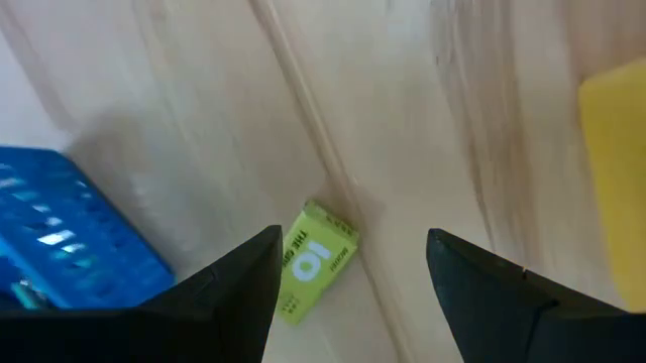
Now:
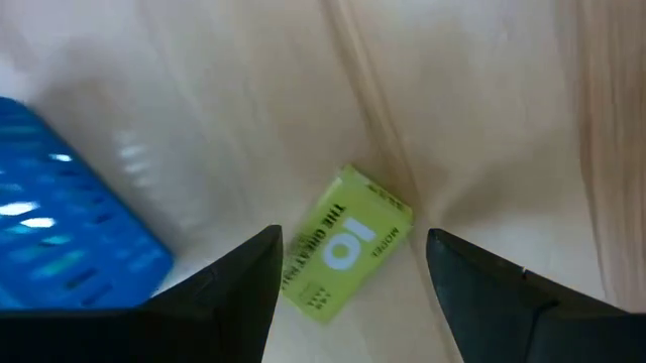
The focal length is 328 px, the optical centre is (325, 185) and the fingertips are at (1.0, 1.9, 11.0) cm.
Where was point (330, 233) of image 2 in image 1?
[297, 253]
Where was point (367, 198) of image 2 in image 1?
[325, 225]
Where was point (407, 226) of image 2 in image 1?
[355, 247]
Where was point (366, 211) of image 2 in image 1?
[324, 235]
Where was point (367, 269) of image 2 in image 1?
[326, 281]
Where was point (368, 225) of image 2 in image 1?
[326, 246]
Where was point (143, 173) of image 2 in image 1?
[152, 207]
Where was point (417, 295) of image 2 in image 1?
[368, 303]
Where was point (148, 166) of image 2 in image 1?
[157, 202]
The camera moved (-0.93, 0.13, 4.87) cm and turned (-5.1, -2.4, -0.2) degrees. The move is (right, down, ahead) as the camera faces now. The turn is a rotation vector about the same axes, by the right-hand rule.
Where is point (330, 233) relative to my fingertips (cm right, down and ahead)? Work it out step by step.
In image 1: (297, 253)
Lens distortion: small
With the camera's turn undone = (297, 253) rotated by (5.1, 2.4, 0.2) degrees = (311, 223)
Parallax in x = 311 - 330 = -19 px
Pixels from centre = 311 - 325 = -14 px
Depth = (focal length * move right - pixels from centre * move ahead) / parallax = (328 * (-0.93) - (-14) * 4.87) / (-19) = (-305.04 - (-68.18)) / (-19) = -236.86 / (-19) = 12.5 cm
Right of the camera = (x - centre x) * depth / focal length = (330 - 325) * 12.5 / 328 = 0.2 cm
Down from the camera = (y - centre y) * depth / focal length = (233 - 185) * 12.5 / 328 = 1.8 cm
From the fingertips = (right, down, depth) - fingertips = (0.2, 1.8, 12.5) - (1.0, 1.9, 11.0) = (-0.8, -0.1, 1.5) cm
Between the fingers? maybe
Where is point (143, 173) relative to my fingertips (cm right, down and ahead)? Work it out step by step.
In image 1: (152, 207)
Lens distortion: small
With the camera's turn undone = (152, 207) rotated by (5.1, 2.4, 0.2) degrees = (169, 177)
Parallax in x = 169 - 143 = 26 px
Pixels from centre = 169 - 325 = -156 px
Depth = (focal length * move right - pixels from centre * move ahead) / parallax = (328 * (-0.93) - (-156) * 4.87) / 26 = (-305.04 - (-759.72)) / 26 = 454.68 / 26 = 17.5 cm
Right of the camera = (x - centre x) * depth / focal length = (143 - 325) * 17.5 / 328 = -9.7 cm
Down from the camera = (y - centre y) * depth / focal length = (173 - 185) * 17.5 / 328 = -0.6 cm
From the fingertips = (right, down, depth) - fingertips = (-9.7, -0.6, 17.5) - (1.0, 1.9, 11.0) = (-10.7, -2.5, 6.5) cm
Between the fingers? no
